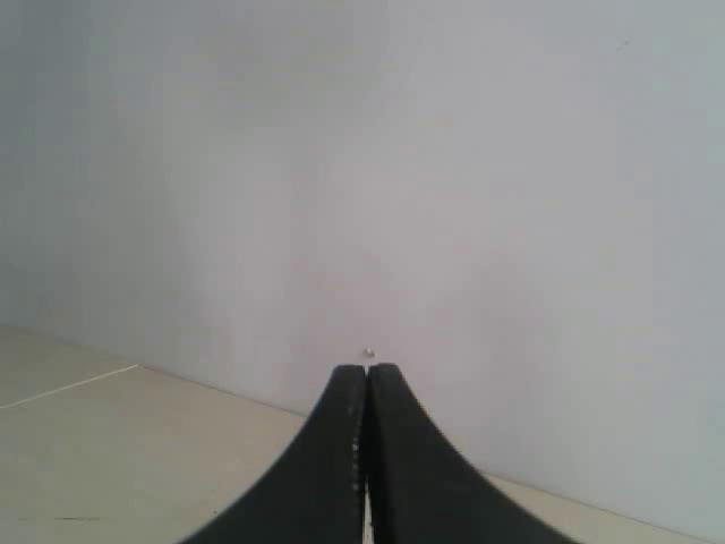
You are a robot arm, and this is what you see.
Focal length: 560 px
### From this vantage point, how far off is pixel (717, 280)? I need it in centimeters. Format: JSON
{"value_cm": 58.6}

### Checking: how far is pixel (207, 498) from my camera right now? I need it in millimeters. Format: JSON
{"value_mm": 647}

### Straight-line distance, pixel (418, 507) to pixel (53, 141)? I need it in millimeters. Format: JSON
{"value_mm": 1320}

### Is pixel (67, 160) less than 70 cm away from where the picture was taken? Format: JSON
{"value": false}

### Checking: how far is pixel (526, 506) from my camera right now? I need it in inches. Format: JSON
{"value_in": 26.3}

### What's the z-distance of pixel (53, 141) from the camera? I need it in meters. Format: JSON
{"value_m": 1.185}

